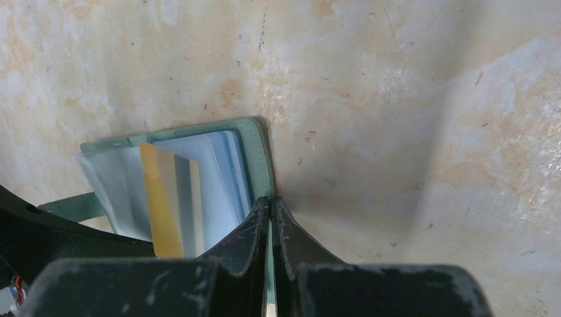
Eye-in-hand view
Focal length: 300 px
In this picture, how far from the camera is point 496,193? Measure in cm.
10.3 cm.
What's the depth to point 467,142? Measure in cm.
10.4 cm.
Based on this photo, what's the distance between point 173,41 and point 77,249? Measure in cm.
14.2 cm.
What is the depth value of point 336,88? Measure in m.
0.122 m.
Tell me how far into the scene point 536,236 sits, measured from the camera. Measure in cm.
10.1 cm.
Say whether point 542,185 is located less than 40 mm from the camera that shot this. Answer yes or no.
No.
